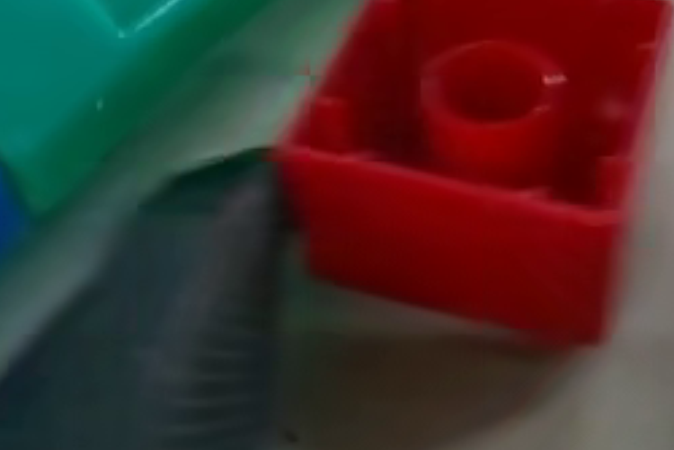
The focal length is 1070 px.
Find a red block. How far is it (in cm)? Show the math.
Pixel: (462, 152)
Edges: (302, 106), (634, 176)
Apparent size = √((634 − 302)² + (176 − 106)²) = 339 px
Physical size ≈ 3.2 cm
Depth = focal length × physical size / apparent size = 1070 × 3.2 / 339 = 10.1 cm
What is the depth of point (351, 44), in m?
0.11
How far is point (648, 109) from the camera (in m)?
0.10
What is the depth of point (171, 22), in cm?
9.8
